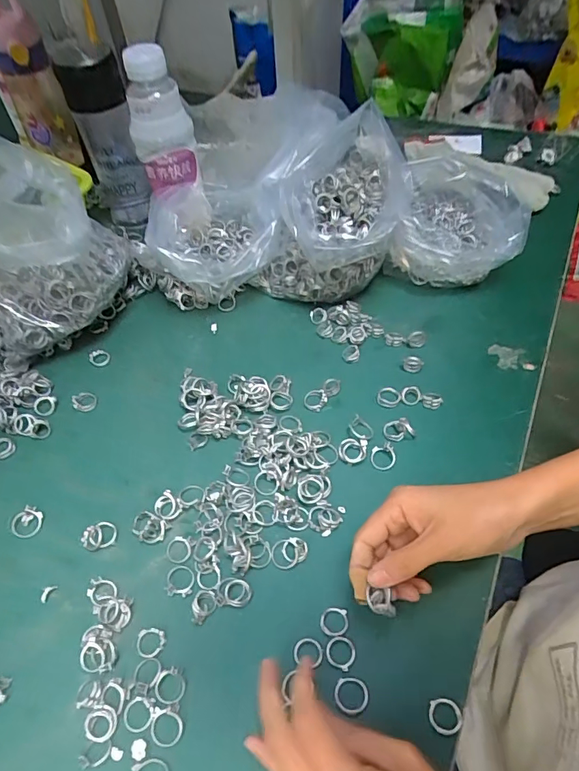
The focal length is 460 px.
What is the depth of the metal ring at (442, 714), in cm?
29.7
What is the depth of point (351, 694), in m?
0.305
